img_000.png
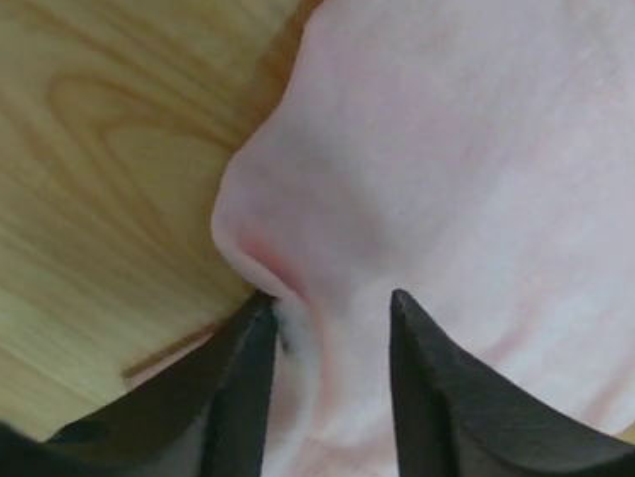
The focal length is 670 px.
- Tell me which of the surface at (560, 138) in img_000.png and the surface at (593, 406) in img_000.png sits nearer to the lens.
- the surface at (560, 138) in img_000.png
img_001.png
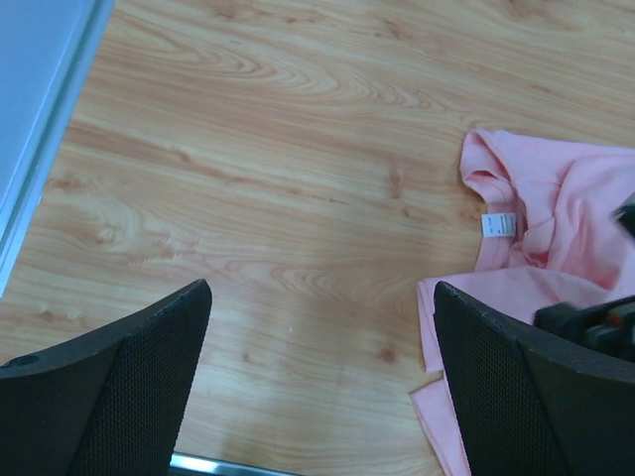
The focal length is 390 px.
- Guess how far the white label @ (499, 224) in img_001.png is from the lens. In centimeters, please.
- 39.9 cm
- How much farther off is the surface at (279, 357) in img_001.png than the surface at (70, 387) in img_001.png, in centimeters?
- 28.4 cm
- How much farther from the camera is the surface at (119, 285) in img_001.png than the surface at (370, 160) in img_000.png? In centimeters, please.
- 20.5 cm
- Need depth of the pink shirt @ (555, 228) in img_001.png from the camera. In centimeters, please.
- 37.9 cm
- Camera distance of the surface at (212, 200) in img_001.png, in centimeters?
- 36.9 cm
